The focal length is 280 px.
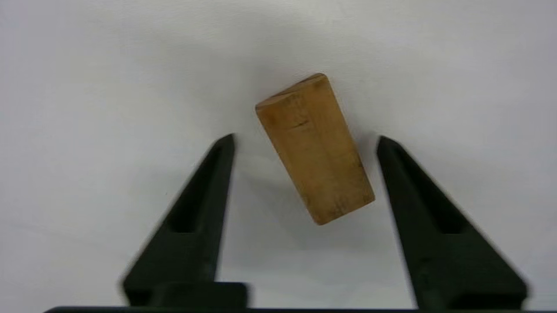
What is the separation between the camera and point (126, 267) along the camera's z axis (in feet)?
0.522

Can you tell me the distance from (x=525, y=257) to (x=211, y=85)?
22.9 centimetres

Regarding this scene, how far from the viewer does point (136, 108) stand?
12.8cm

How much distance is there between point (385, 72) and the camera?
0.443 feet

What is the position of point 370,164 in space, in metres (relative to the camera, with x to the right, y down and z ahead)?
(0.049, 0.003, 0.151)

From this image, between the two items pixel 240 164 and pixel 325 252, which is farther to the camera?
pixel 325 252

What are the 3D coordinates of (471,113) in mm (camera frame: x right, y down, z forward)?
(101, -24, 147)

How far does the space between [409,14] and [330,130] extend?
65 mm

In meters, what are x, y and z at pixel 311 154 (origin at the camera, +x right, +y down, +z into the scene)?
(0.014, -0.002, 0.122)

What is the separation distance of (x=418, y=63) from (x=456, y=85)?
2.4cm

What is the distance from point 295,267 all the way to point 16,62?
6.69 inches

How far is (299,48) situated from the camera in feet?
0.414

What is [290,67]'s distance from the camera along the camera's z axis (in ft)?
0.423

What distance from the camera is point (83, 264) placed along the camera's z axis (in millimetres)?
155

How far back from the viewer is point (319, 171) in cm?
12.6

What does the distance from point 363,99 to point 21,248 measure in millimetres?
193

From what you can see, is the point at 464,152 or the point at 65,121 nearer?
the point at 65,121

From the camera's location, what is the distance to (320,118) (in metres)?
0.117

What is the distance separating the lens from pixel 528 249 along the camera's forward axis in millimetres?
186

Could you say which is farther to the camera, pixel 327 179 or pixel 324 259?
pixel 324 259
